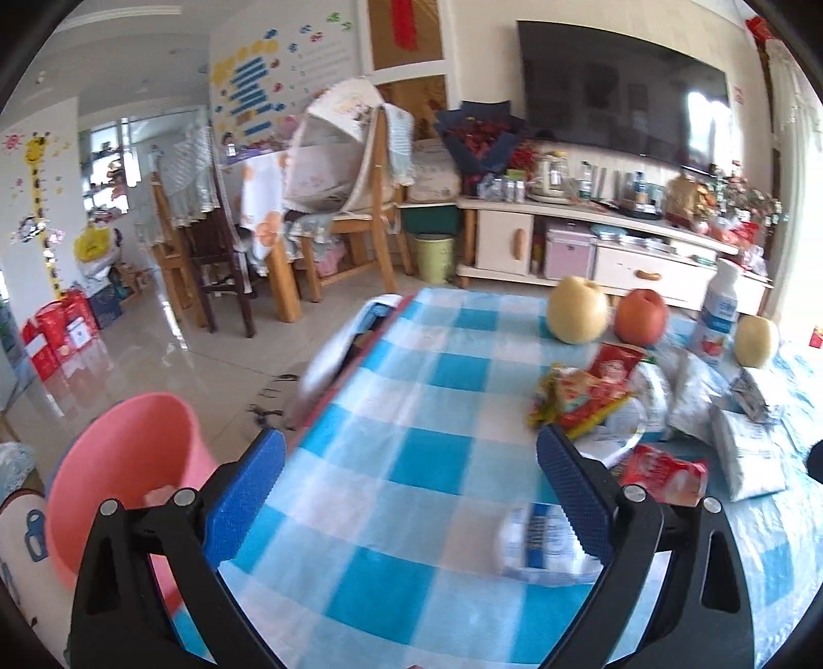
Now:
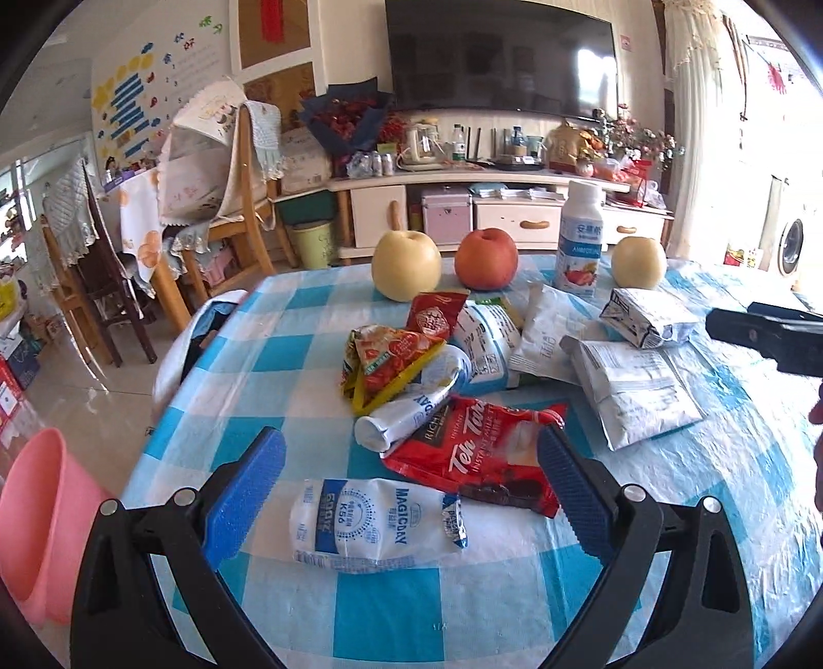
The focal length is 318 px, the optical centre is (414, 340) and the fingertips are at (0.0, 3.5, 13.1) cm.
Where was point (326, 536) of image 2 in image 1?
[536, 554]
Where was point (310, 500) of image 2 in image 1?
[519, 521]
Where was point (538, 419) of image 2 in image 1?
[693, 470]
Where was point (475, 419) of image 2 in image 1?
[649, 463]
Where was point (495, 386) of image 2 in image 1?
[654, 437]
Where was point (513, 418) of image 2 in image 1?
[676, 466]
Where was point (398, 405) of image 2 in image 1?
[605, 445]
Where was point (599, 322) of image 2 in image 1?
[727, 394]
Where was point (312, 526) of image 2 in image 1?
[522, 544]
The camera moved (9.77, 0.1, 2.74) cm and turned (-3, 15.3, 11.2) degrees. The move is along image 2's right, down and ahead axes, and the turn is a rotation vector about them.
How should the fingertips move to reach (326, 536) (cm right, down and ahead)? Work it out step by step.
Match in image 1: (536, 554)
Lens distortion: too large to triangulate
Depth ≈ 14.0 cm
Right of the camera ≈ -4.7 cm
Down from the camera ≈ 10.4 cm
Offset = (right, down, depth) - fingertips = (-4.7, 10.4, 14.0) - (0.0, 3.5, 13.1) = (-4.7, 6.9, 0.9) cm
Is that point where the fingertips would close? no
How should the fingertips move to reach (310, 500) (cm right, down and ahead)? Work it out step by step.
Match in image 1: (519, 521)
Lens distortion: too large to triangulate
Depth ≈ 15.8 cm
Right of the camera ≈ -6.0 cm
Down from the camera ≈ 9.2 cm
Offset = (right, down, depth) - fingertips = (-6.0, 9.2, 15.8) - (0.0, 3.5, 13.1) = (-6.0, 5.7, 2.7) cm
Is that point where the fingertips would close? no
